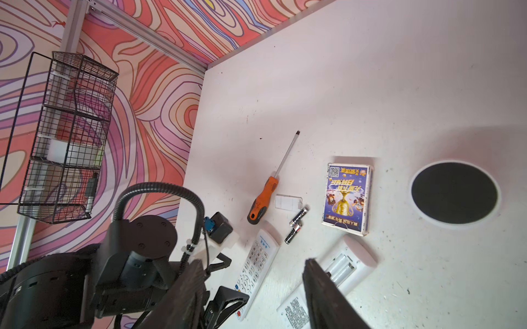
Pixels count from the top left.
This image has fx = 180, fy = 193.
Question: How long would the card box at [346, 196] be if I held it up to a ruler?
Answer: Looks like 3.5 inches.

